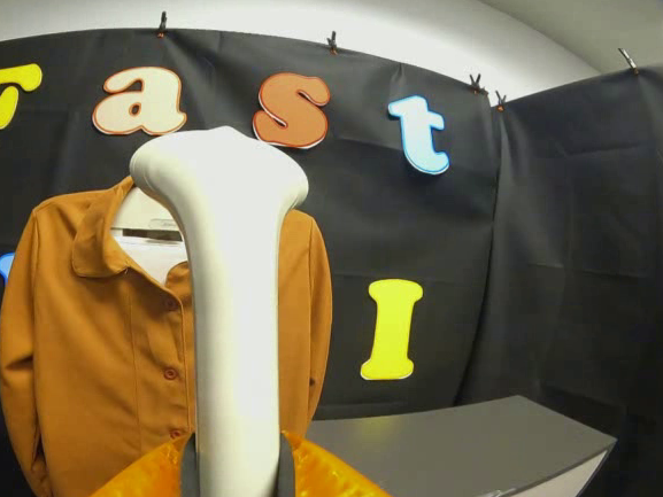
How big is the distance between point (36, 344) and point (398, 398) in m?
0.974

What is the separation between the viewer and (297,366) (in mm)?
455

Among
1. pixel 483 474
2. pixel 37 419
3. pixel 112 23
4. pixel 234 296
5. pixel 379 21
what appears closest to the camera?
pixel 234 296

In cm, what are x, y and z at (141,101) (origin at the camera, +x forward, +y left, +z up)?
(79.9, 45.2, 44.3)

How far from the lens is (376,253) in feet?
3.339

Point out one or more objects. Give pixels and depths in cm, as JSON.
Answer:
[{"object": "orange-brown button shirt", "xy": [95, 351], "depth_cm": 36.8}, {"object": "grey cabinet", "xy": [476, 455], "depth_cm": 47.3}, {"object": "white garment steamer", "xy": [233, 328], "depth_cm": 11.5}]

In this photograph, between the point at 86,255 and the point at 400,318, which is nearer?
the point at 86,255

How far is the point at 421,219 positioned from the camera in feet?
3.537

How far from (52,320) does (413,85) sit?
47.67 inches

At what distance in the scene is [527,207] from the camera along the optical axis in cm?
113.1

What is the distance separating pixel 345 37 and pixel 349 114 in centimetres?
36.4

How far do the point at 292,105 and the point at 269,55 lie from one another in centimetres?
20.3

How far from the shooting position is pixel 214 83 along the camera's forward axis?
2.938 ft

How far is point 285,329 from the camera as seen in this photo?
459 mm

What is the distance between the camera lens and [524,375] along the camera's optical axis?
1.039 m

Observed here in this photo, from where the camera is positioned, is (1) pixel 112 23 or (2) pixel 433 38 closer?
(1) pixel 112 23

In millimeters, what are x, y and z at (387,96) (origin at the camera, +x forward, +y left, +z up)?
(1072, -197, 531)

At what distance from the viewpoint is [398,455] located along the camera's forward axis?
48.0cm
